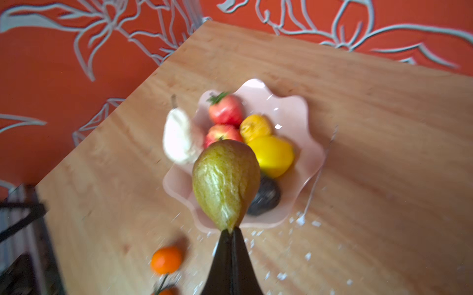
The pear at (225, 171) is approximately 41 mm in width.
From the viewpoint of this photo, the pale pink fruit bowl at (284, 111) is 298 mm away.
Of the dark round fruit at (266, 200) and the pear at (225, 171), the one nearer the lens is the pear.
